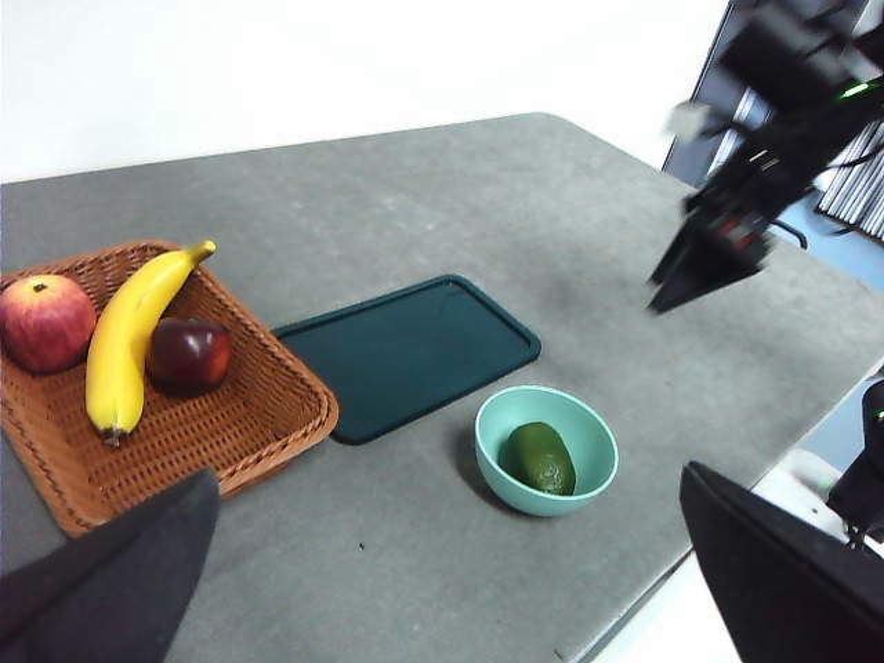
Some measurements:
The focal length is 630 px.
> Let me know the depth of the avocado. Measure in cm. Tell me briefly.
Roughly 51.0 cm from the viewpoint.
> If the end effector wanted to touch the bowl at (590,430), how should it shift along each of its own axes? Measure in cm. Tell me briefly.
Move 12.0 cm right, 20.3 cm down and 38.1 cm forward.
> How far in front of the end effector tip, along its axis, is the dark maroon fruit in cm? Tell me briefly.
About 35.7 cm along the axis.
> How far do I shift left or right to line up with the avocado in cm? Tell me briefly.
Close to 7.0 cm right.
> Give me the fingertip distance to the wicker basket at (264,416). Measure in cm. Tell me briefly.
That's about 43.5 cm.
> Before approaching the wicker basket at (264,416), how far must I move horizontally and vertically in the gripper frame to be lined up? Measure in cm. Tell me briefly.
Shift 15.8 cm left and 18.0 cm down.
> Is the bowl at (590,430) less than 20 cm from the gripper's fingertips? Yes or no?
no
